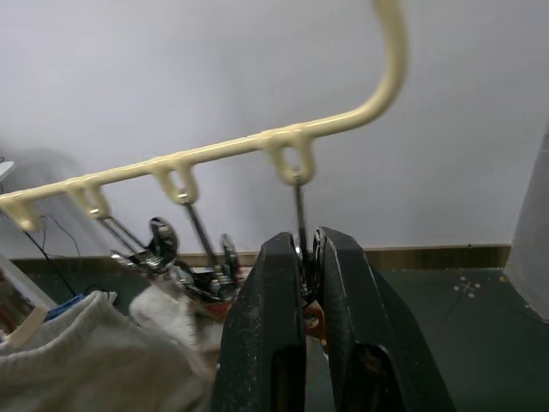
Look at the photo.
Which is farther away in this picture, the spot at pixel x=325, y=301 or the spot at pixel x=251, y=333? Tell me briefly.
Farther: the spot at pixel x=325, y=301

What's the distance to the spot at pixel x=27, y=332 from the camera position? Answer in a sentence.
The spot at pixel x=27, y=332 sits about 18.4 cm away.

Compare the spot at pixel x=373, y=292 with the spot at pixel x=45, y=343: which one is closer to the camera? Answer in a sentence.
The spot at pixel x=373, y=292 is in front.

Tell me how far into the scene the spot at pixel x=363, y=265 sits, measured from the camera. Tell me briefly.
Estimated at 7.7 cm.

